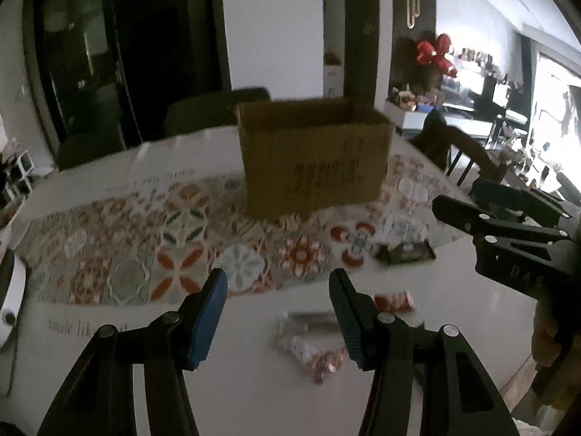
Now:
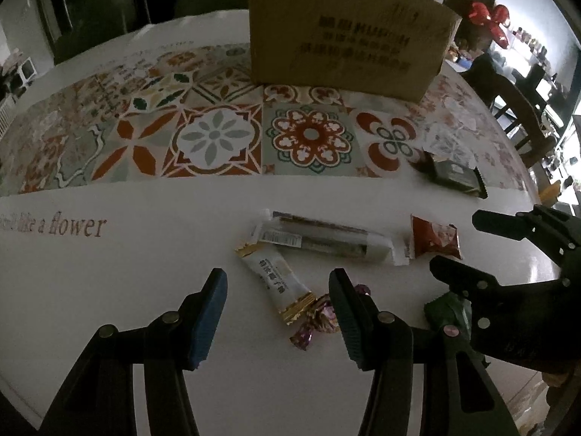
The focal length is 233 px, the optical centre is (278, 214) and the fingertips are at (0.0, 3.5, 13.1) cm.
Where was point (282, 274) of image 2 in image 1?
[301, 345]
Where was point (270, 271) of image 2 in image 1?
[293, 345]
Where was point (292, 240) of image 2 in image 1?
[302, 327]
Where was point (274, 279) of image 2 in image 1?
[296, 349]
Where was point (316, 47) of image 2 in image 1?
[295, 188]
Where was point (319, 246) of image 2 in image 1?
[320, 327]
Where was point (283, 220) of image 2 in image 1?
[295, 317]
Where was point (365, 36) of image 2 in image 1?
[327, 170]
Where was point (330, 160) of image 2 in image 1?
[316, 271]
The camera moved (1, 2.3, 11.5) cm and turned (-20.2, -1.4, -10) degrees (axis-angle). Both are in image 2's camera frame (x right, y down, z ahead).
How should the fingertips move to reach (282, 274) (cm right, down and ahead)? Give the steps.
Match in image 1: (301, 345)
Lens distortion: too large to triangulate
Estimated depth ≈ 13.9 cm
Right of the camera = (x − centre x) × depth ÷ focal length = (282 − 278) × 13.9 ÷ 233 = 0.2 cm
Down from the camera = (y − centre y) × depth ÷ focal length = (274 − 214) × 13.9 ÷ 233 = 3.6 cm
Offset = (right, down, depth) − fingertips = (0.2, 3.6, 13.9) − (0.0, 3.5, 13.1) = (0.2, 0.1, 0.8) cm
Between the fingers? maybe
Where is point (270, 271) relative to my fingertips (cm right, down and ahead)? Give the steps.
Match in image 1: (293, 345)
Lens distortion: too large to triangulate
Estimated depth ≈ 13.9 cm
Right of the camera = (x − centre x) × depth ÷ focal length = (270 − 278) × 13.9 ÷ 233 = -0.5 cm
Down from the camera = (y − centre y) × depth ÷ focal length = (271 − 214) × 13.9 ÷ 233 = 3.4 cm
Offset = (right, down, depth) − fingertips = (-0.5, 3.4, 13.9) − (0.0, 3.5, 13.1) = (-0.5, -0.1, 0.8) cm
Between the fingers? maybe
